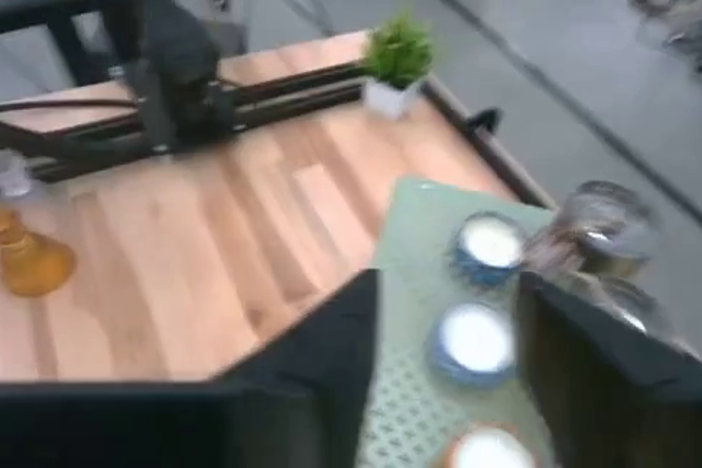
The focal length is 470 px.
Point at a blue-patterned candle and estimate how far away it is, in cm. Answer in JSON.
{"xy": [488, 239], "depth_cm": 39.6}
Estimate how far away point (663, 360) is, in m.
0.065
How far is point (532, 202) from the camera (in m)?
0.666
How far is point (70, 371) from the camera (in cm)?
45.4
